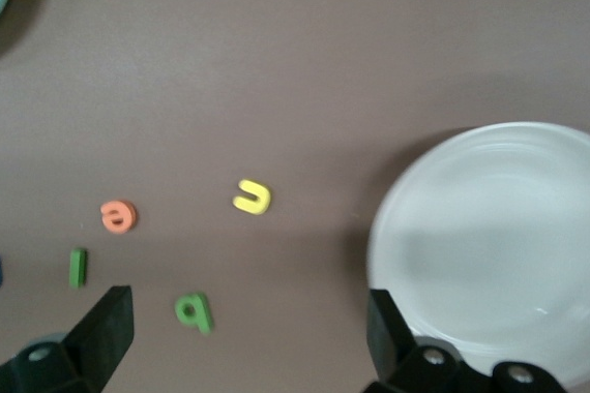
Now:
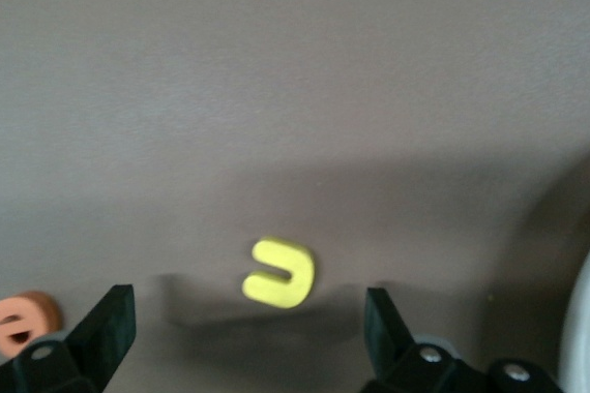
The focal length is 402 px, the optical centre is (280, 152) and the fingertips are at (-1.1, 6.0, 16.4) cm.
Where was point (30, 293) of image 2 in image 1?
[121, 199]
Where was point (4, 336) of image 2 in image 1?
[110, 220]
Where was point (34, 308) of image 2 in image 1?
[124, 207]
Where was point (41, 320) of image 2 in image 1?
[128, 213]
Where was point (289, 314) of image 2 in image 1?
[257, 217]
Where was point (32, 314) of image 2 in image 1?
[123, 210]
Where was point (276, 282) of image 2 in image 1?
[251, 201]
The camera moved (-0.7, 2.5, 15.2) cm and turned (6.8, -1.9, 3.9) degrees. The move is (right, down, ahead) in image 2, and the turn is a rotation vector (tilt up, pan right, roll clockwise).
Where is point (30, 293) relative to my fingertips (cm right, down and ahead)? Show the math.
Match in image 1: (121, 199)
Lens distortion: small
With the camera's turn undone = (121, 199) rotated by (-6.8, 1.9, -3.9) degrees = (138, 258)
Disparity in x = 138 - 30 = 108 px
Pixels from centre = 138 - 280 = -142 px
Depth = (focal length * move right - pixels from centre * move ahead) / disparity = (402 * (-0.7) - (-142) * 15.2) / 108 = (-281.4 - (-2158.4)) / 108 = 1877 / 108 = 17.4 cm
Right of the camera = (x - centre x) * depth / focal length = (30 - 280) * 17.4 / 402 = -10.8 cm
Down from the camera = (y - centre y) * depth / focal length = (293 - 152) * 17.4 / 402 = 6.1 cm
From the fingertips = (right, down, depth) - fingertips = (-10.8, 6.1, 17.4) - (-1.1, 6.0, 16.4) = (-9.7, 0.1, 1.0) cm
Would closing now pinch that exact spot? no
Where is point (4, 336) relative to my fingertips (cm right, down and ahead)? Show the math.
Match in image 1: (110, 220)
Lens distortion: small
With the camera's turn undone = (110, 220) rotated by (-6.8, 1.9, -3.9) degrees = (128, 280)
Disparity in x = 128 - 4 = 124 px
Pixels from centre = 128 - 280 = -152 px
Depth = (focal length * move right - pixels from centre * move ahead) / disparity = (402 * (-0.7) - (-152) * 15.2) / 124 = (-281.4 - (-2310.4)) / 124 = 2029 / 124 = 16.4 cm
Right of the camera: about -11.4 cm
Down from the camera: about 7.6 cm
From the fingertips = (right, down, depth) - fingertips = (-11.4, 7.6, 16.4) - (-1.1, 6.0, 16.4) = (-10.3, 1.6, 0.0) cm
Would closing now pinch that exact spot? no
